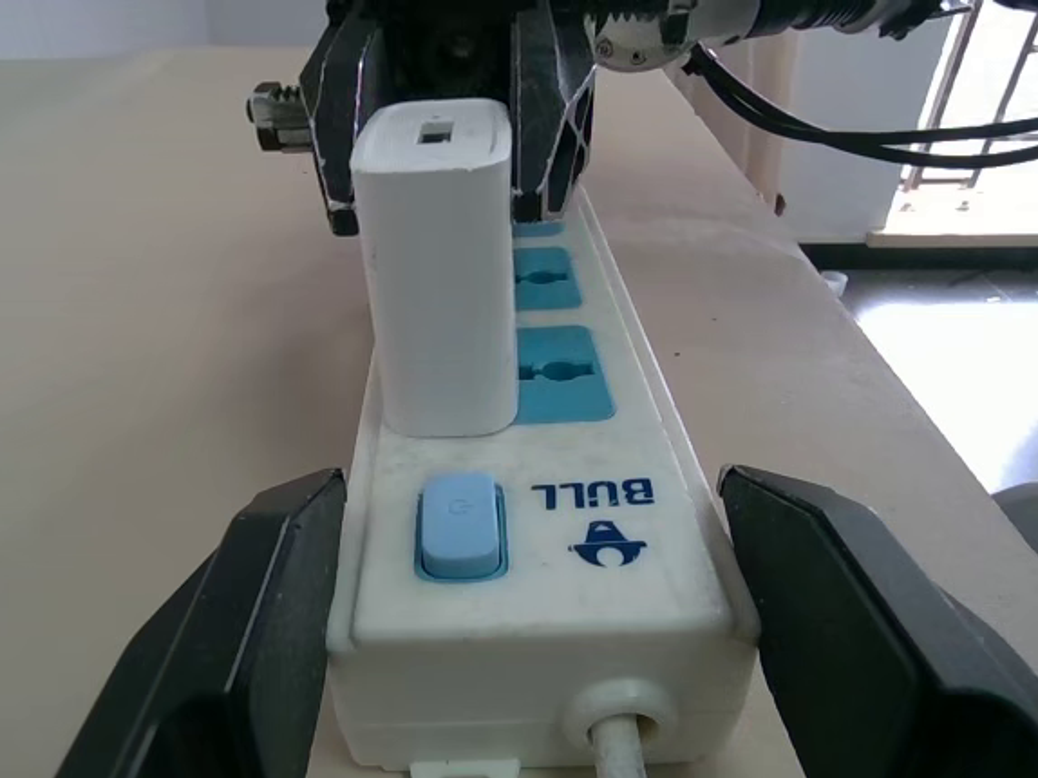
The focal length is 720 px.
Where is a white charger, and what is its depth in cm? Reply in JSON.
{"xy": [436, 274], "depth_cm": 10.0}
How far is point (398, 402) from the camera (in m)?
0.117
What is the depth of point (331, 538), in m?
0.098
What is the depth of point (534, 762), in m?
0.107
